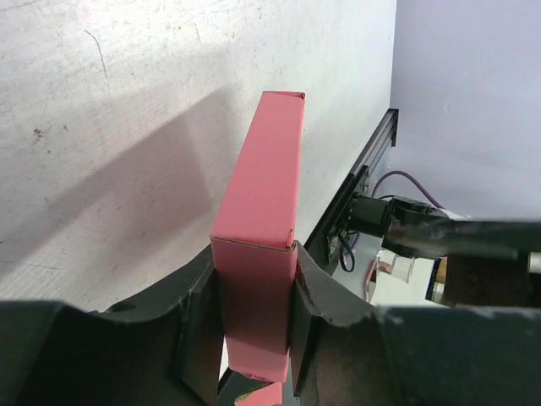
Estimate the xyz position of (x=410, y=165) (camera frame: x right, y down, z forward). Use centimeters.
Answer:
(34.1, -10.0, 79.8)

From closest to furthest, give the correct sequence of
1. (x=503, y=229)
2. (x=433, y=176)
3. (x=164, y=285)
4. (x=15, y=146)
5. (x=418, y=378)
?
(x=418, y=378) → (x=164, y=285) → (x=15, y=146) → (x=503, y=229) → (x=433, y=176)

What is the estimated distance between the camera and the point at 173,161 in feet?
0.674

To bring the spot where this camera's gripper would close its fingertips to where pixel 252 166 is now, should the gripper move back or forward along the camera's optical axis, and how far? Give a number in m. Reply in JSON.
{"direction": "back", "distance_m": 0.020}

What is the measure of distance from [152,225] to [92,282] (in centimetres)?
4.5

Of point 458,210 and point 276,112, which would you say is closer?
point 276,112

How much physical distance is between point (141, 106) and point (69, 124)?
0.132ft

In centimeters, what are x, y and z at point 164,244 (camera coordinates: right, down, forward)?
(-6.7, 2.4, 21.4)

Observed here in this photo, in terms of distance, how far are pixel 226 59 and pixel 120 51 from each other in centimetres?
8.4

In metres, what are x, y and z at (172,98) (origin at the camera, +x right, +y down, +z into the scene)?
(-0.056, -0.063, 0.193)

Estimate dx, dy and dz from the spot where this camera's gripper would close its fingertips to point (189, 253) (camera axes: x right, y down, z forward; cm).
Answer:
(-5.1, 1.6, 8.8)

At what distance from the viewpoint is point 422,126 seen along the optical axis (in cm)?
72.5

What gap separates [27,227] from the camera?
0.141m

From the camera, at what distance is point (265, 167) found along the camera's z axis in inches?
5.11

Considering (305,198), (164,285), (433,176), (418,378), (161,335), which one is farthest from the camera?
(433,176)

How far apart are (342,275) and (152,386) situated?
0.622 metres

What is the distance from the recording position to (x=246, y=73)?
24.8 cm

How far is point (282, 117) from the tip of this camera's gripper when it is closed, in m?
0.065

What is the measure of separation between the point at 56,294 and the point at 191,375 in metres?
0.121

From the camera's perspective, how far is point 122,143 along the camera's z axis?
0.172 meters

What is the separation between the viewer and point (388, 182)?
33.49 inches

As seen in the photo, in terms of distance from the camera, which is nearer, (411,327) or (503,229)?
(411,327)

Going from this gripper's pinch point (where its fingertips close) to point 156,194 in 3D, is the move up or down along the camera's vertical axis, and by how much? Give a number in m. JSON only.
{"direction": "up", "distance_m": 0.024}

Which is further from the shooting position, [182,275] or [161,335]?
[182,275]

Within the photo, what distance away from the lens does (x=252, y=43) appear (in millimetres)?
247

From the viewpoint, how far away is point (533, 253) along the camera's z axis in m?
0.185

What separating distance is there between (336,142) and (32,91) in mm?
373
